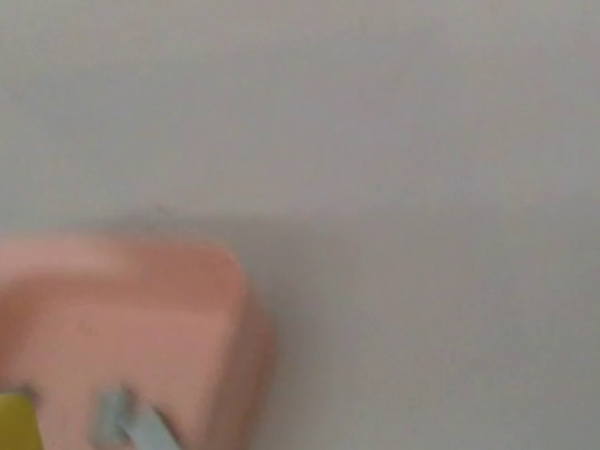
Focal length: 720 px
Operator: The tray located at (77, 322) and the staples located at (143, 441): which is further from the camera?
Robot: the tray
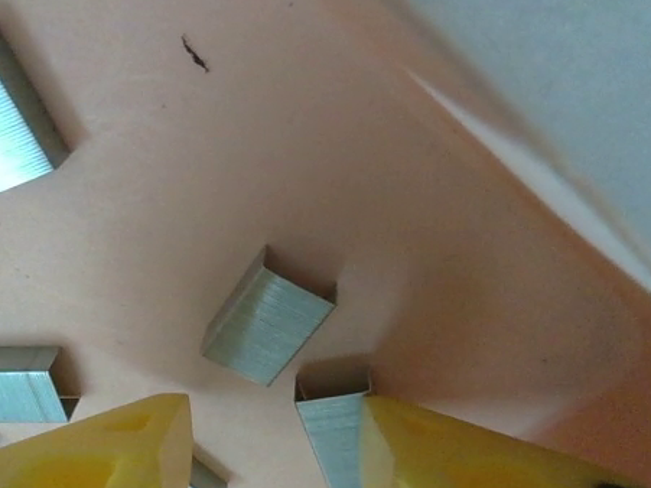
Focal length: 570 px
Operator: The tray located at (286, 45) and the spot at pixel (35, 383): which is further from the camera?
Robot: the spot at pixel (35, 383)
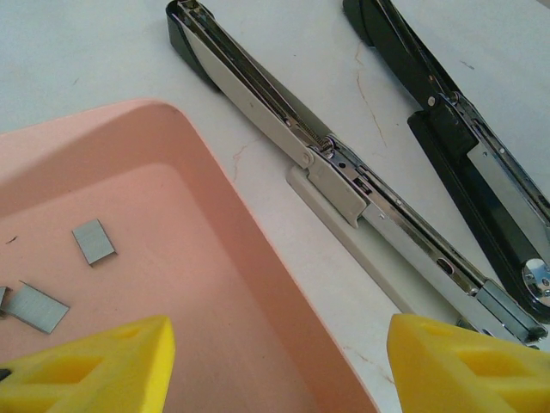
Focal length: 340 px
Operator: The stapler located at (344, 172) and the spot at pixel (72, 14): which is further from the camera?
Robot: the spot at pixel (72, 14)
